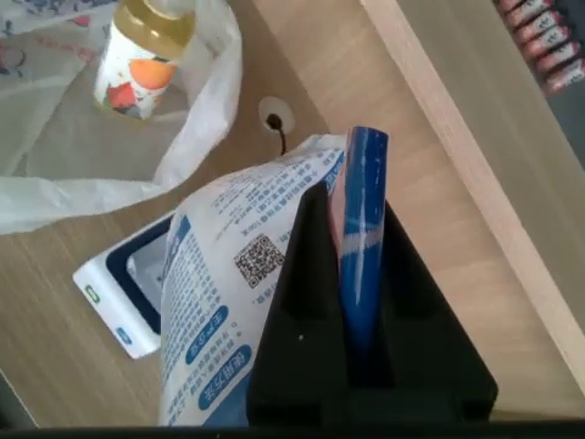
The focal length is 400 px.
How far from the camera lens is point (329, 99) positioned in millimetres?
574

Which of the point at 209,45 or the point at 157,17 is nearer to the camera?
the point at 157,17

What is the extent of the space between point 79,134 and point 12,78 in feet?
0.236

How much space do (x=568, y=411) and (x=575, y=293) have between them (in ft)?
1.097

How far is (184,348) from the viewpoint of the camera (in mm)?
112

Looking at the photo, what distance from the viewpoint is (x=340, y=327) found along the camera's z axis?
0.251 ft

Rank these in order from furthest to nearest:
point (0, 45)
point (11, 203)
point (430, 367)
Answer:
point (0, 45)
point (11, 203)
point (430, 367)

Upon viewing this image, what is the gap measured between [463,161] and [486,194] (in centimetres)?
3.3

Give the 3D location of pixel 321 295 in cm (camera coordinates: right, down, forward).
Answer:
(0.6, 1.6, 8.4)

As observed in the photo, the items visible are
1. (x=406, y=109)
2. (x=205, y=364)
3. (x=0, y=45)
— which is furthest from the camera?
(x=406, y=109)

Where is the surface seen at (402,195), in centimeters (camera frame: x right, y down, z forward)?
(15.8, -3.5, 57.0)

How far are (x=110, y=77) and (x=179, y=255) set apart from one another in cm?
31.0

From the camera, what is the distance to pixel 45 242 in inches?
14.30

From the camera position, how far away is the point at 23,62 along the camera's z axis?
385 mm

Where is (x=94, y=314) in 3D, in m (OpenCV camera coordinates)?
(-0.180, 0.086, 0.370)

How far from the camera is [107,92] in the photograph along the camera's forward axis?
1.296ft

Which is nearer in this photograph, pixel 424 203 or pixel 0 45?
pixel 0 45

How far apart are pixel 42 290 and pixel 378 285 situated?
0.362 metres

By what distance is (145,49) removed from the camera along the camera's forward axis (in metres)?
0.338

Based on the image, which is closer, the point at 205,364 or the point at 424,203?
the point at 205,364

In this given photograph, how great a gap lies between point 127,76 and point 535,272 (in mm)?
398

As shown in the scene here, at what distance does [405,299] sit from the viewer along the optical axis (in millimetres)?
85

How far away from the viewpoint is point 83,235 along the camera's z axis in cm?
38.1
